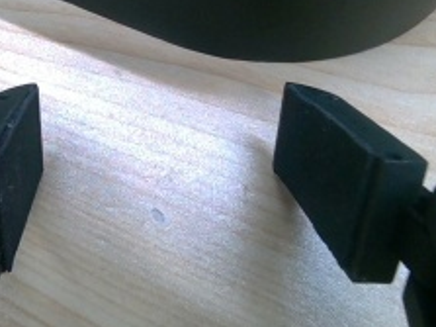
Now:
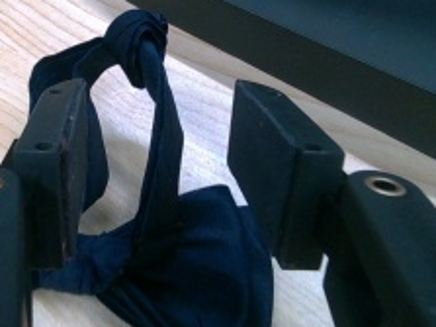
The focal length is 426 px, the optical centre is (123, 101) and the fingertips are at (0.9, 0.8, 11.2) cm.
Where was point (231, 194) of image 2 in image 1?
out of view
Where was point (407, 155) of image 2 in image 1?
[95, 24]
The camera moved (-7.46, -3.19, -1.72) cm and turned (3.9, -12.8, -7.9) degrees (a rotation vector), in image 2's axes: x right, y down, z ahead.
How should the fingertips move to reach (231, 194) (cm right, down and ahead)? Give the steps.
Match in image 1: out of view, so can't triangulate
Depth: about 13.6 cm
Right of the camera = (x - centre x) * depth / focal length = (231 - 123) * 13.6 / 426 = 3.4 cm
Down from the camera = (y - centre y) * depth / focal length = (194 - 101) * 13.6 / 426 = 3.0 cm
Offset = (right, down, depth) - fingertips = (3.4, 3.0, 13.6) - (0.9, 0.8, 11.2) = (2.5, 2.2, 2.4) cm
Between the fingers? no
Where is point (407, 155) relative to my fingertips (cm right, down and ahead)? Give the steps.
Match in image 1: (95, 24)
Lens distortion: small
Without the rotation = (95, 24) rotated by (-3.9, 12.8, 7.9) degrees = (199, 56)
Disparity in x = 199 - 407 = -208 px
Pixels from centre = 199 - 123 = 76 px
Depth = (focal length * move right - pixels from centre * move ahead) / disparity = (426 * (-7.46) - 76 * (-1.72)) / (-208) = (-3177.96 - (-130.72)) / (-208) = -3047.24 / (-208) = 14.7 cm
Right of the camera = (x - centre x) * depth / focal length = (407 - 123) * 14.7 / 426 = 9.8 cm
Down from the camera = (y - centre y) * depth / focal length = (155 - 101) * 14.7 / 426 = 1.9 cm
Offset = (right, down, depth) - fingertips = (9.8, 1.9, 14.7) - (0.9, 0.8, 11.2) = (8.9, 1.1, 3.5) cm
Between the fingers? no
